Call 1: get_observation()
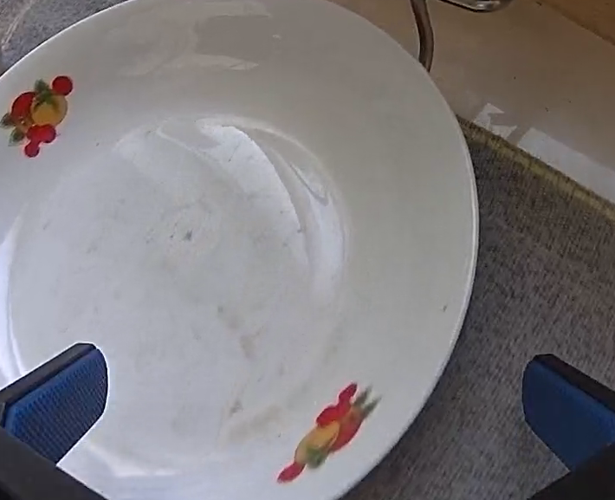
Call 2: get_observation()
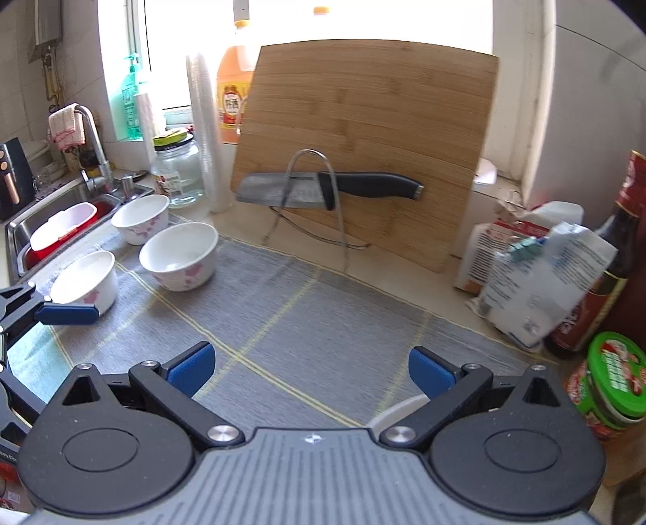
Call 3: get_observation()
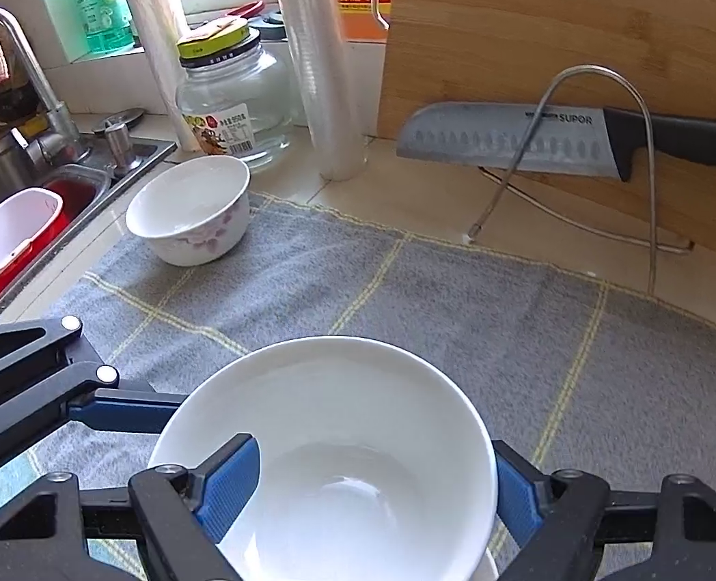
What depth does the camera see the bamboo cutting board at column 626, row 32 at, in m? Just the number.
0.256
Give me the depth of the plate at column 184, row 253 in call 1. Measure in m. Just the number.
0.195
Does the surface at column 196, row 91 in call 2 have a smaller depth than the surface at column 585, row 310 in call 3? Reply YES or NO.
NO
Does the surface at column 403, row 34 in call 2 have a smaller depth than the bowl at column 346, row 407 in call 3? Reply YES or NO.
NO
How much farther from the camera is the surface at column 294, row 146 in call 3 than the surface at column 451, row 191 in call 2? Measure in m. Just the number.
0.257
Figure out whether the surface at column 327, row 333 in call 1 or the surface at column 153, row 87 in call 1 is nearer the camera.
surface at column 327, row 333 in call 1
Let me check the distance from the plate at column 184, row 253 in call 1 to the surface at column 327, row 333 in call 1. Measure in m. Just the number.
0.053
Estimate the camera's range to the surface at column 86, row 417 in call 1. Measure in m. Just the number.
0.121
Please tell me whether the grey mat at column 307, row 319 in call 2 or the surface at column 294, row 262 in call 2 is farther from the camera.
surface at column 294, row 262 in call 2
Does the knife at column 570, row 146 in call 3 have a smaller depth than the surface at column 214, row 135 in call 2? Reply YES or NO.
YES
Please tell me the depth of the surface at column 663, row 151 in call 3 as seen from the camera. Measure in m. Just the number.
0.258
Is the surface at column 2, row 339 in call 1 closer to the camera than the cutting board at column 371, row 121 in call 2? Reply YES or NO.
YES
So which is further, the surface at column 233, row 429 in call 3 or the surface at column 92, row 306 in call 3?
surface at column 92, row 306 in call 3
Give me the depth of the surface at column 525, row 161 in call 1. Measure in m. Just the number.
0.189
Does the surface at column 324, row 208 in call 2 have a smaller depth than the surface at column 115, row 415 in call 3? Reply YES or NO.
NO
